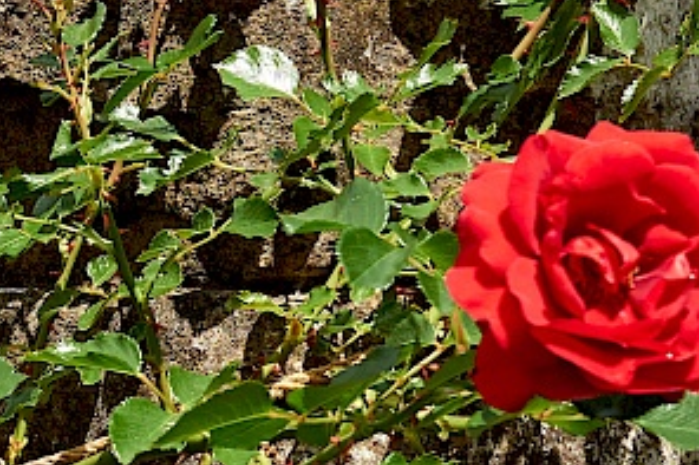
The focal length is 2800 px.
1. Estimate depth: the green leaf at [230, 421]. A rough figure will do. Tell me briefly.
Maybe 81 cm.
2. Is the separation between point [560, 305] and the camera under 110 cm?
yep
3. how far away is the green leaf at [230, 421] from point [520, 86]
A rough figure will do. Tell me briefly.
Somewhere around 17 cm.
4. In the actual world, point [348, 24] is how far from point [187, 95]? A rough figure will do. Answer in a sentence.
It comes to 6 cm.
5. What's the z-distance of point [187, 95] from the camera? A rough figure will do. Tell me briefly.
96 cm, roughly.
